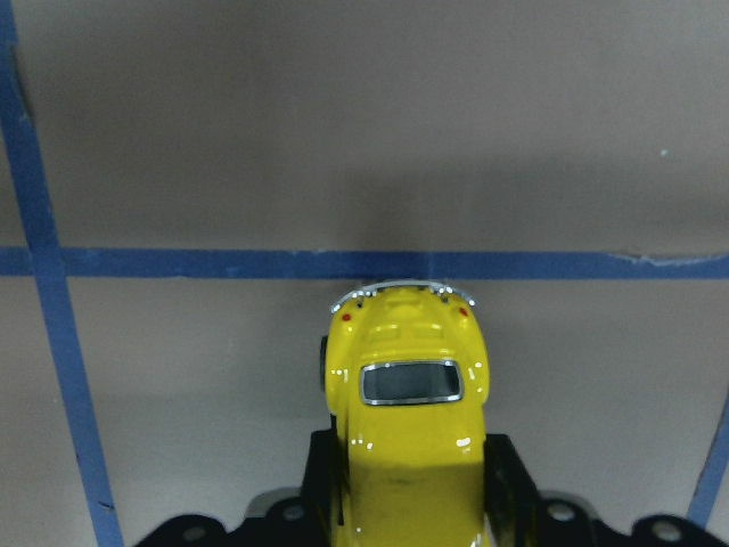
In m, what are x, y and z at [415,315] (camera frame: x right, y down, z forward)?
(0.013, 0.012, 0.148)

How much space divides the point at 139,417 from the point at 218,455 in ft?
0.11

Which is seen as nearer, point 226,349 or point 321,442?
point 321,442

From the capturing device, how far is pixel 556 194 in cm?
16.8

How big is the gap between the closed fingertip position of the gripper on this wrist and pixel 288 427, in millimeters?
57

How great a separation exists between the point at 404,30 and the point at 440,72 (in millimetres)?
15

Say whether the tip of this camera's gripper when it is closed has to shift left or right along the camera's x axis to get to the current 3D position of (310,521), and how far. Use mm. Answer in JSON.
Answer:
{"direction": "left", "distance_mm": 24}

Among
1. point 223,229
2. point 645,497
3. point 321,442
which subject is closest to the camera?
point 321,442

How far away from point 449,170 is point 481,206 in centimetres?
1.6

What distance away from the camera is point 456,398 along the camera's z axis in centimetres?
14.2

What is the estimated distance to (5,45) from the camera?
147 mm

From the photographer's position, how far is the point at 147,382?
0.19 m

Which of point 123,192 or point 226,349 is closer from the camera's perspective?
point 123,192

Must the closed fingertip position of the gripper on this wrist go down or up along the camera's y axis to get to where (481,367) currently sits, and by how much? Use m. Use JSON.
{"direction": "up", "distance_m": 0.032}

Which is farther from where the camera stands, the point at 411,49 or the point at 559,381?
the point at 559,381

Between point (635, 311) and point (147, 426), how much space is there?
18.1 cm

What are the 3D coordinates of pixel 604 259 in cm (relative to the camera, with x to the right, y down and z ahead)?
(7.9, -0.4, 17.7)

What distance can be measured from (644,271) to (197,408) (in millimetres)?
165

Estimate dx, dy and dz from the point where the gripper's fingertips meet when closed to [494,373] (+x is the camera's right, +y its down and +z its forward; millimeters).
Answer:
(34, -22, 32)

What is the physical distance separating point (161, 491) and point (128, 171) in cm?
12.7

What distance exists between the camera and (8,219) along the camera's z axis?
0.17 meters

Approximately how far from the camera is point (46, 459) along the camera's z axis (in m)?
0.20

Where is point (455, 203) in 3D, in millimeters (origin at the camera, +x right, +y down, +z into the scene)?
(27, -22, 168)

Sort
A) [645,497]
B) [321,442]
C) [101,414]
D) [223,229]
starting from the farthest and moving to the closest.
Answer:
[645,497], [101,414], [223,229], [321,442]

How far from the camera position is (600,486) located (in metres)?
0.21

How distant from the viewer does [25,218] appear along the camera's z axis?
0.17 metres

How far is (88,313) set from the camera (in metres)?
0.18
